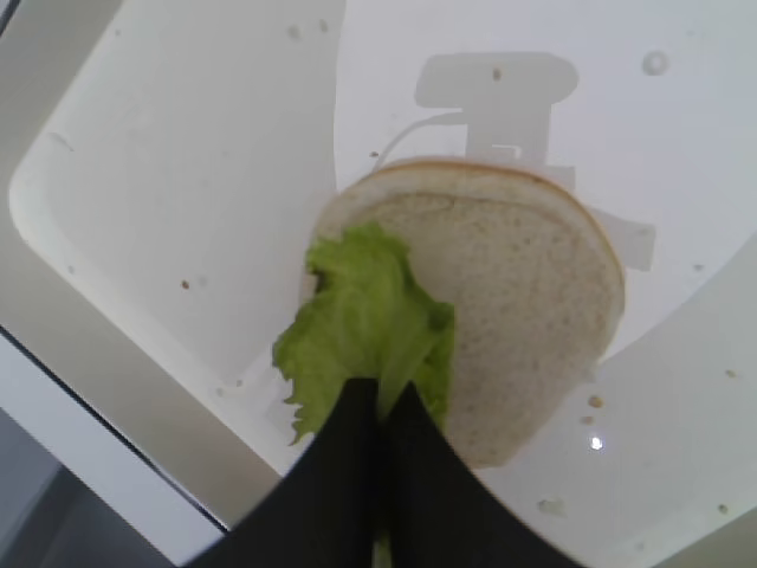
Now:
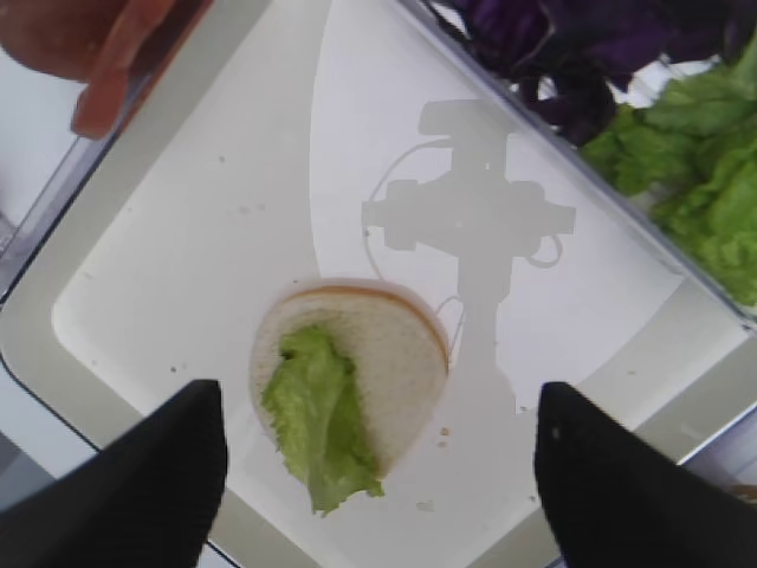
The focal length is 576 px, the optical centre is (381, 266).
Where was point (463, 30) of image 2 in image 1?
out of view
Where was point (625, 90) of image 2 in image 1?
out of view
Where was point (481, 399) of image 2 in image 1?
[664, 354]
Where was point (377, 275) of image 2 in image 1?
[514, 143]
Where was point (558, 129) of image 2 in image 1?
out of view
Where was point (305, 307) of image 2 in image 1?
[396, 187]
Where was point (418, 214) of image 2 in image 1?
[598, 35]
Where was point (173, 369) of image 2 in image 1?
[184, 285]
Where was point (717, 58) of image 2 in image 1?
out of view
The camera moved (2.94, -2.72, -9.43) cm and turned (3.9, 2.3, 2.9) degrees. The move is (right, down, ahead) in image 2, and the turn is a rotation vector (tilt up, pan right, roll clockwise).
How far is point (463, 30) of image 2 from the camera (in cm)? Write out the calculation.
Match in image 1: out of view, so can't triangulate
Depth ≈ 21.6 cm
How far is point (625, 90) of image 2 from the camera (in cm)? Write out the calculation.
Match in image 1: out of view, so can't triangulate
Depth ≈ 21.3 cm
